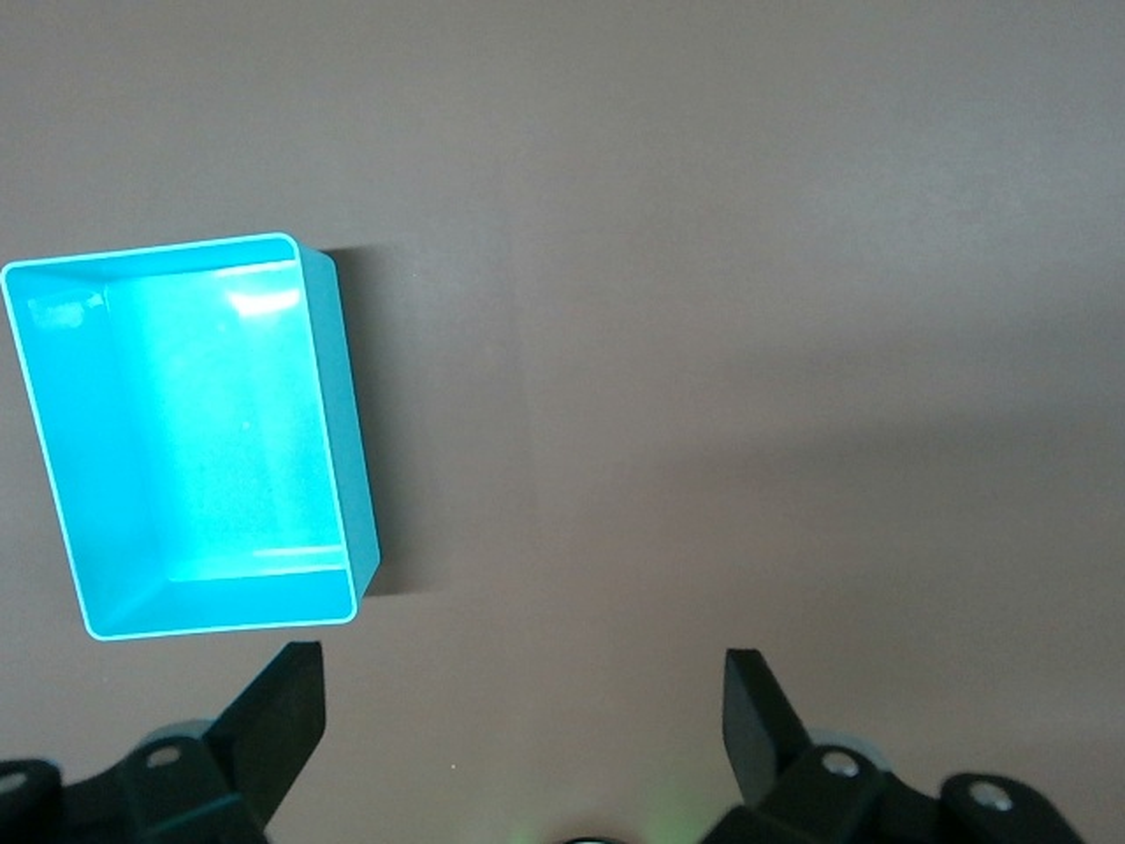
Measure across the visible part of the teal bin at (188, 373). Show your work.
Actual size ≈ 25.7 cm
Opposite edges: (46, 463), (355, 414)
Apparent size = sqrt((355 - 46)^2 + (463 - 414)^2) = 313 px
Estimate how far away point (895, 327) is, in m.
0.617
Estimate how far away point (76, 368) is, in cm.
60.2
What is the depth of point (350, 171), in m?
0.605
